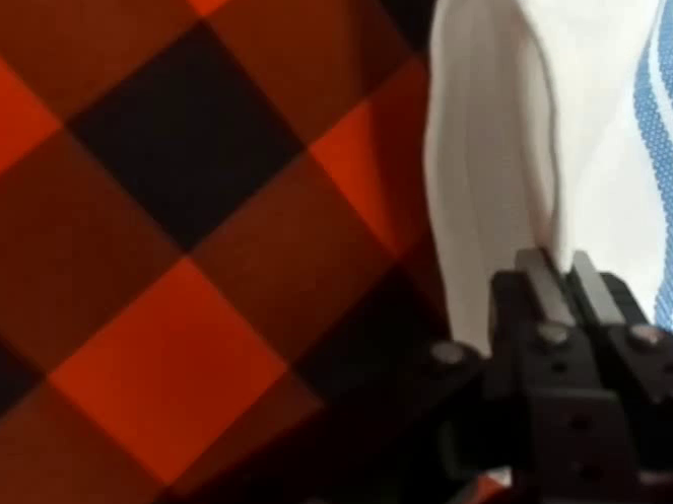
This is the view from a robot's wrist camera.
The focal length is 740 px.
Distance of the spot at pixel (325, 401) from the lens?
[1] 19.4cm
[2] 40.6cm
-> [1]
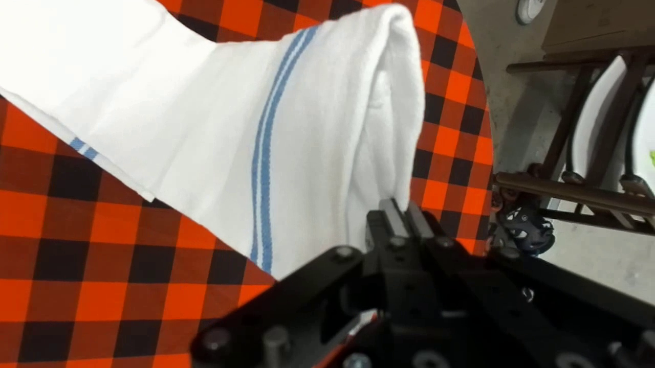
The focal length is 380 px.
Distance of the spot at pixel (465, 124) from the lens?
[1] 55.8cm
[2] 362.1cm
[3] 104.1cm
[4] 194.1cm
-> [1]
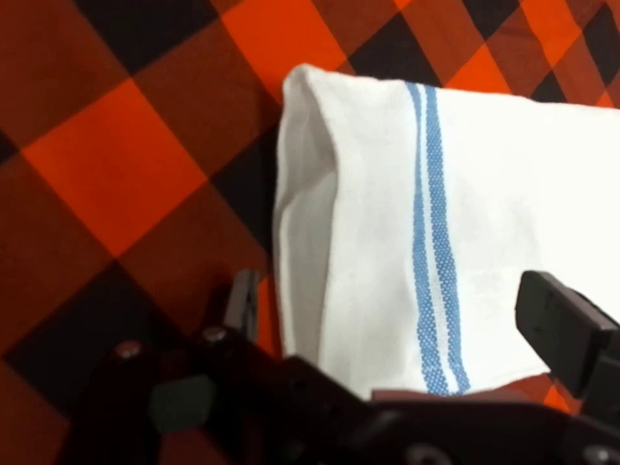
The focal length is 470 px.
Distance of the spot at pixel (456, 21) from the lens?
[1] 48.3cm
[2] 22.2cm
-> [2]
